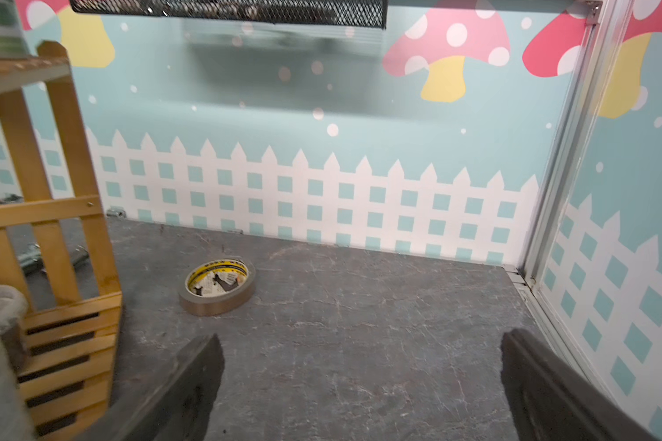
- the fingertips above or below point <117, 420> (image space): above
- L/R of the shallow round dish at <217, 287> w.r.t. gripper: left
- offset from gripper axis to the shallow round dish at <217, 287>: 20.3 cm left and 21.4 cm down
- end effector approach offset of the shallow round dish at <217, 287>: 25.0 cm
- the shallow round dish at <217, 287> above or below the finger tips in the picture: above
